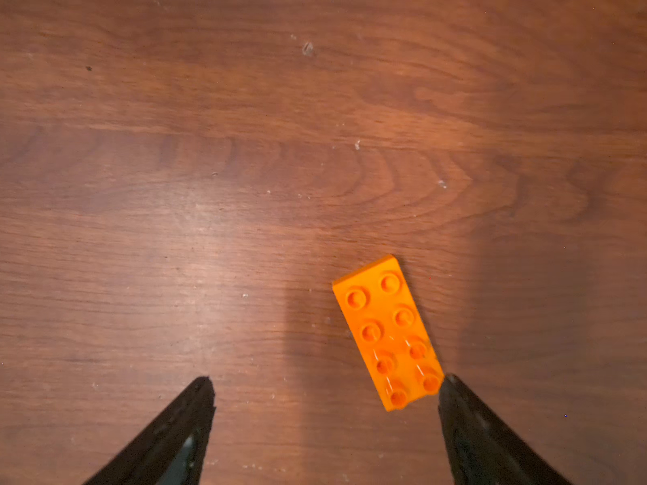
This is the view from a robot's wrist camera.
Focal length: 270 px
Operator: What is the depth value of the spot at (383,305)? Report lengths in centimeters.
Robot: Depth: 12.5 cm.
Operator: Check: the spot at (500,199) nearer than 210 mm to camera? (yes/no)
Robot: Yes.
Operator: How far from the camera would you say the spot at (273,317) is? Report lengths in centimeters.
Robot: Maybe 13.9 cm.
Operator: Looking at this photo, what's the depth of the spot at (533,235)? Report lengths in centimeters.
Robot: Close to 13.3 cm.
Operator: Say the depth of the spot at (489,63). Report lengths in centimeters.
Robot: That's 12.1 cm.
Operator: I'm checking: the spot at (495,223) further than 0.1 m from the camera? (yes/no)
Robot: Yes.
